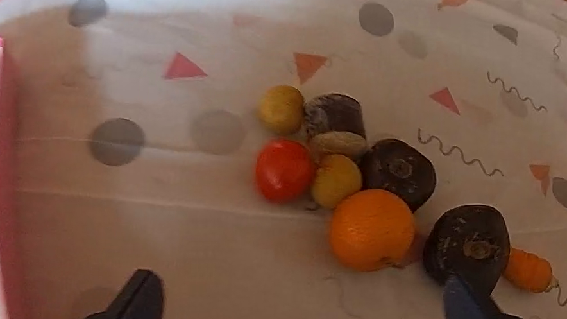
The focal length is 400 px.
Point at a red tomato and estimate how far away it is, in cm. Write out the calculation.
Location: (284, 169)
Edge pixels: (276, 203), (292, 141)
Size in the image = √((292 − 276)² + (203 − 141)²) = 64 px
True size ≈ 3.1 cm
Depth = focal length × true size ÷ size in the image = 400 × 3.1 ÷ 64 = 19.4 cm
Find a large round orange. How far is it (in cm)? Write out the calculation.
Location: (372, 230)
Edge pixels: (328, 240), (414, 219)
Size in the image = √((414 − 328)² + (240 − 219)²) = 89 px
True size ≈ 4.0 cm
Depth = focal length × true size ÷ size in the image = 400 × 4.0 ÷ 89 = 18.0 cm
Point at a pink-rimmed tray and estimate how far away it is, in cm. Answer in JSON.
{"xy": [3, 165], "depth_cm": 14.6}
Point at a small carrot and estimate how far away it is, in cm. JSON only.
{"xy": [528, 269], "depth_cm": 19.2}
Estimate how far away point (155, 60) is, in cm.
22.4
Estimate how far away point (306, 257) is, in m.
0.182
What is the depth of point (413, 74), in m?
0.280
